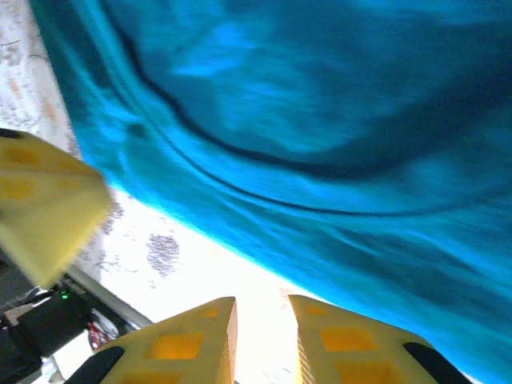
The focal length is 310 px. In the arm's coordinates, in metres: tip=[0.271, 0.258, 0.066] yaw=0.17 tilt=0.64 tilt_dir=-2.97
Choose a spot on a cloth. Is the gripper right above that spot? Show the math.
Cloth: at (326, 136)
Spot straight below the gripper: (306, 262)
Error right in the image ≈ 0.006 m
Error up in the image ≈ 0.050 m
Image right, in the arm's axes = (cos(yaw), sin(yaw)) = (cos(0.17), sin(0.17)) = (0.986, 0.169)
Image up, in the arm's axes = (-sin(yaw), cos(yaw)) = (-0.169, 0.986)
Move = error right × image right + error up × image up = 0.006 × (0.986, 0.169) + 0.050 × (-0.169, 0.986) = (-0.003, 0.050) m
Target = tip + move = (0.271, 0.258) + (-0.003, 0.050) = (0.268, 0.308) m
Distance to move = √((-0.003)² + 0.050²) = 0.050 m
Lined up (within 0.02 m)? 0.050 ≥ 0.02, so no
